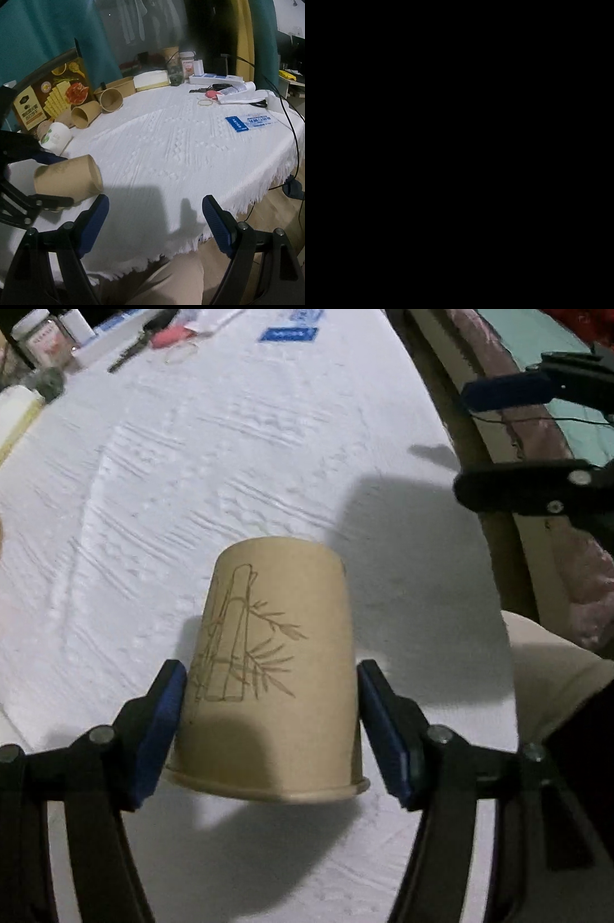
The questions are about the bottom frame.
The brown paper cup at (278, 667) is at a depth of 9.2 cm.
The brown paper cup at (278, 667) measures 5.2 cm across.
